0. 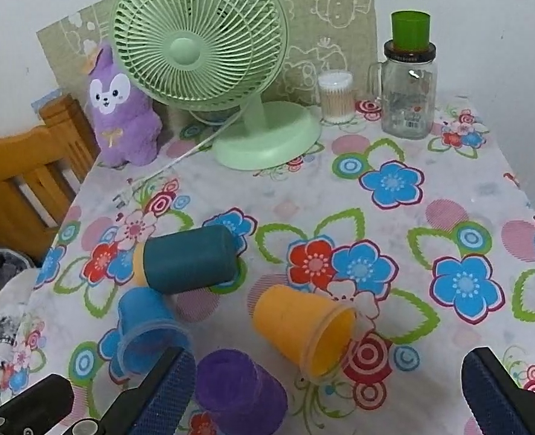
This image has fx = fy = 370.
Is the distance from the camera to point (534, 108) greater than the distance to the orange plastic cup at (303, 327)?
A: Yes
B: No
A
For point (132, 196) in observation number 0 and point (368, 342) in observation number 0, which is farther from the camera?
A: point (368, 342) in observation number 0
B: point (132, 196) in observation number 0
B
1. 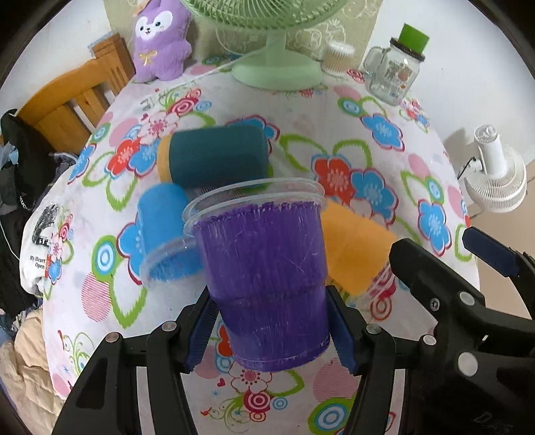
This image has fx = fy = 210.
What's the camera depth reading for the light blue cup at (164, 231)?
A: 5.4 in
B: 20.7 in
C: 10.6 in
A
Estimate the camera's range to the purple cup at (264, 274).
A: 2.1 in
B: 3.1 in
B
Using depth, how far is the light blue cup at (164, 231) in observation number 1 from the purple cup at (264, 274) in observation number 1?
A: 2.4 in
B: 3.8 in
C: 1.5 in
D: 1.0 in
B
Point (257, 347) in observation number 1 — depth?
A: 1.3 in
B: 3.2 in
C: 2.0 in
B
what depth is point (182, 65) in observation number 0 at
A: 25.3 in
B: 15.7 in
B
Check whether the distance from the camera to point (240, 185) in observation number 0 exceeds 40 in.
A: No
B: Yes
A
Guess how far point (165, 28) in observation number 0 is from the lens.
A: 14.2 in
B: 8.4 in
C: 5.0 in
A
